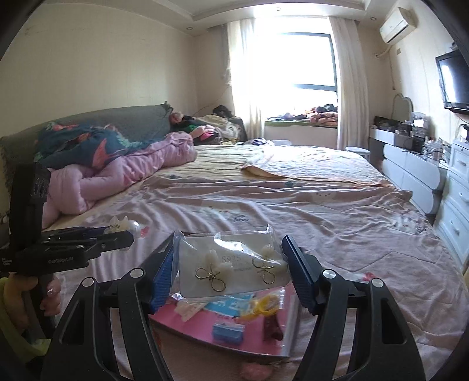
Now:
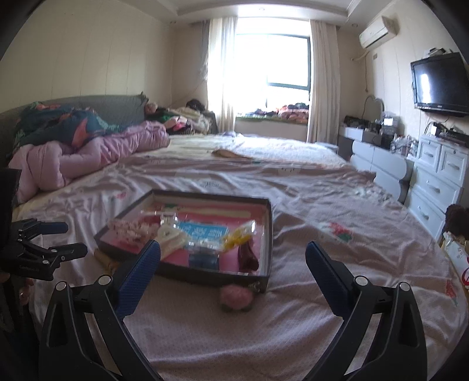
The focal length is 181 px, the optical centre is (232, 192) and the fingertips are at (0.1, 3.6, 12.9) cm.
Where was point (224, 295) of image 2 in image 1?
[245, 372]
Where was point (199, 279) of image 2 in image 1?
[222, 351]
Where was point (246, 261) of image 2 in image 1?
[271, 334]
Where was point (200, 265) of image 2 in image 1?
[224, 339]
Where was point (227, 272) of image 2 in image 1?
[249, 352]
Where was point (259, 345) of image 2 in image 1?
out of view
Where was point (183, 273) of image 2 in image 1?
[207, 344]
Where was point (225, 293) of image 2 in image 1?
[246, 370]
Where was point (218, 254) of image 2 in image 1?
[242, 328]
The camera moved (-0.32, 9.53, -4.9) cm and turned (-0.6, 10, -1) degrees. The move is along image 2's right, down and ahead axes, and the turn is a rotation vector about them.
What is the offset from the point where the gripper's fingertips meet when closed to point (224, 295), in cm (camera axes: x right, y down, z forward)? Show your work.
Match in image 1: (245, 372)
Lens distortion: too large to triangulate
Depth by eye ~ 18.6 cm
Right of the camera ~ -0.9 cm
Down from the camera ~ 12.0 cm
From the fingertips = (right, down, depth) - fingertips = (-0.9, 12.0, 18.6) - (0.1, 3.6, 12.9) = (-1.0, 8.4, 5.7) cm
Between the fingers? no
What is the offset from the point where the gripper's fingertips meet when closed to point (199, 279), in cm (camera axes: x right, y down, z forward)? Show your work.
Match in image 1: (222, 351)
Lens distortion: too large to triangulate
Depth by eye ~ 21.6 cm
Right of the camera ~ -4.4 cm
Down from the camera ~ 11.4 cm
From the fingertips = (right, down, depth) - fingertips = (-4.4, 11.4, 21.6) - (0.1, 3.6, 12.9) = (-4.5, 7.8, 8.7) cm
Between the fingers? no
